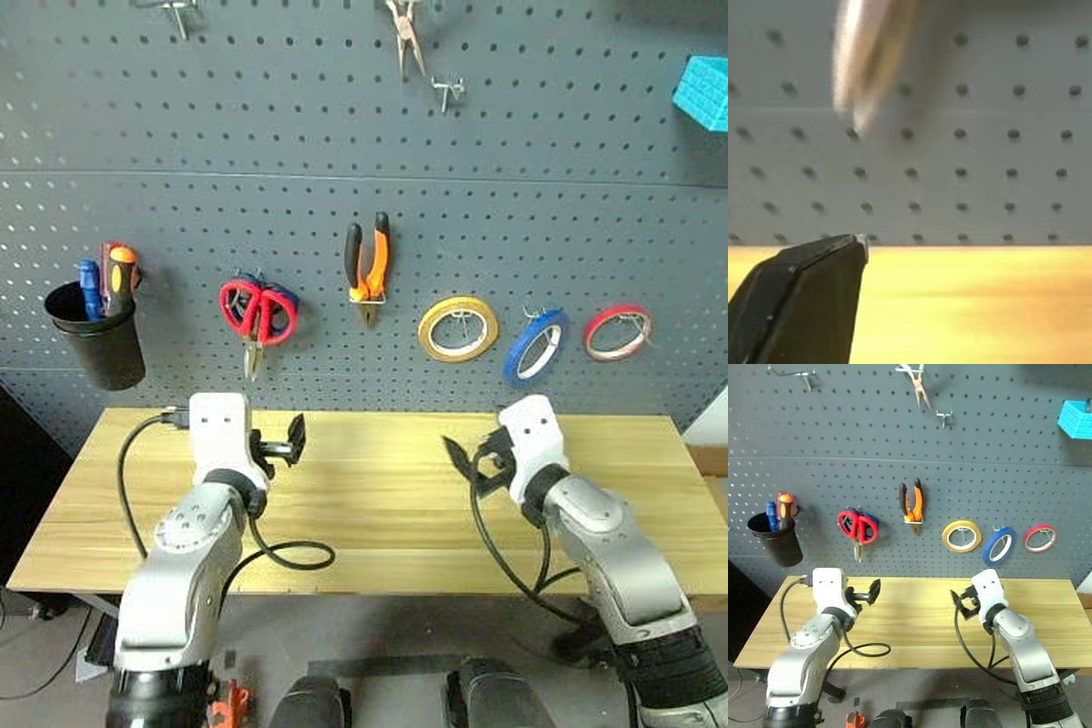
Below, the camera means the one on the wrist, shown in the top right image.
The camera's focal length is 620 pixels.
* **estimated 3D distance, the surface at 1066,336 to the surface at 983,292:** 5 cm
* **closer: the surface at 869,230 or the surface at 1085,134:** the surface at 1085,134
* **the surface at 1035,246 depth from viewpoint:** 32 cm
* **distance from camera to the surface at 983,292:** 31 cm
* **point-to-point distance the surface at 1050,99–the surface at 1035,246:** 10 cm
